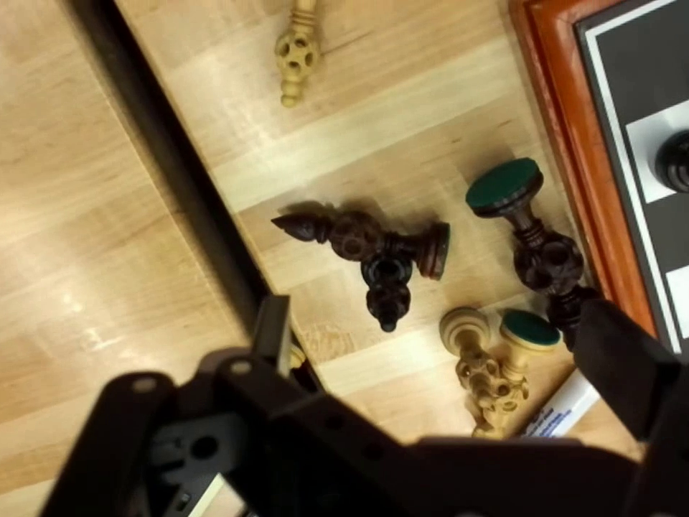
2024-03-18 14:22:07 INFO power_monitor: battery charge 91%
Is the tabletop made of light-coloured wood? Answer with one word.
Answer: Yes
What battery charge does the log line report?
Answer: 91%
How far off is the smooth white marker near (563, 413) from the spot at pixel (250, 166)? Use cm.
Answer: roughly 22.0 centimeters
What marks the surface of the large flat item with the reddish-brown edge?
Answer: It has dark and white squares with a thin white line running around them.
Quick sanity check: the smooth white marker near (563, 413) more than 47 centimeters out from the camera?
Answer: no
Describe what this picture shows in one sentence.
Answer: Dark and light carved chess pieces lie on a wooden table beside part of a chessboard, with a black gripper in the foreground.
